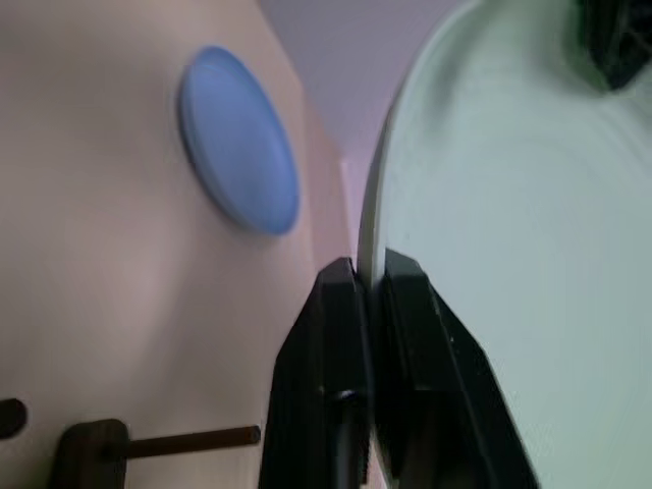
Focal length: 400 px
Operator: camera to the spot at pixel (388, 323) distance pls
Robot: Roughly 71 mm
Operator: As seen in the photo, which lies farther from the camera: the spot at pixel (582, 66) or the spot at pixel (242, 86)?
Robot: The spot at pixel (242, 86)
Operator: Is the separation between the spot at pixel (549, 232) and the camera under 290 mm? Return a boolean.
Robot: True
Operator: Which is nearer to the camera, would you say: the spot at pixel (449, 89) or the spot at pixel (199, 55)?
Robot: The spot at pixel (449, 89)
